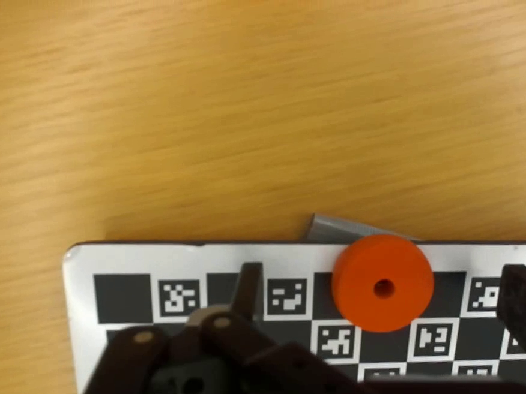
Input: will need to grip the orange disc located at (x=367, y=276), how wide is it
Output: 3.8 cm
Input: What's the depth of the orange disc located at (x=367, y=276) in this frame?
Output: 16.1 cm
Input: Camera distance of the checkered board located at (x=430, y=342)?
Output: 18.1 cm
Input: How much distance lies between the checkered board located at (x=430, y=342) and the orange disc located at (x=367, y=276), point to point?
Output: 4.6 cm
